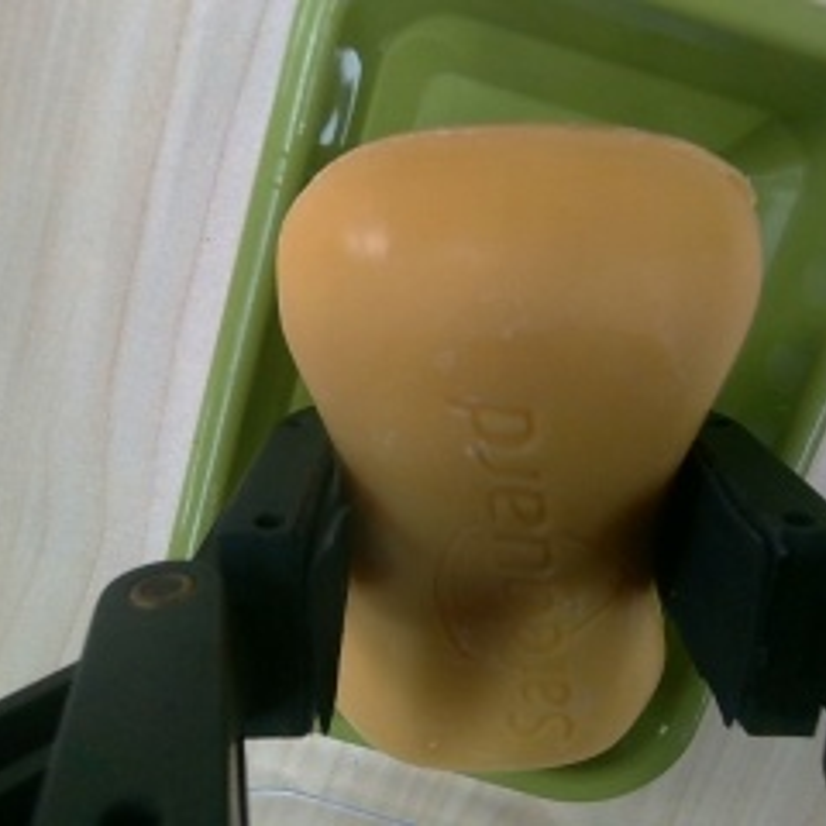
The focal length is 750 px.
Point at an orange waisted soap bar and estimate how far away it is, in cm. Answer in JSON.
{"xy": [517, 263], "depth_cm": 7.0}
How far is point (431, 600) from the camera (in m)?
0.088
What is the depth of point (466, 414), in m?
0.076
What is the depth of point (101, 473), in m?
0.156
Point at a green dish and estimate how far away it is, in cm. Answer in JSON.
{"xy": [765, 77], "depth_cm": 10.9}
